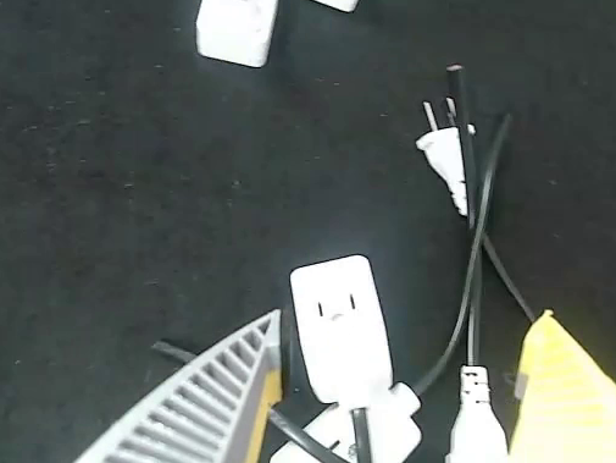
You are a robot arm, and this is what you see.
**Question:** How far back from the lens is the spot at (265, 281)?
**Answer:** 0.22 m

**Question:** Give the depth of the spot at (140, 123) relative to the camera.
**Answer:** 0.23 m

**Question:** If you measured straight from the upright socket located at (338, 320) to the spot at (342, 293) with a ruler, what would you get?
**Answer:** 0.01 m

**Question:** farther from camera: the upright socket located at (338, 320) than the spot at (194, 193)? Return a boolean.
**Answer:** false

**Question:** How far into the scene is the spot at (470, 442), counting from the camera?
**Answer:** 0.21 m

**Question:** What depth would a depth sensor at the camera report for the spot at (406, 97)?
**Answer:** 0.26 m

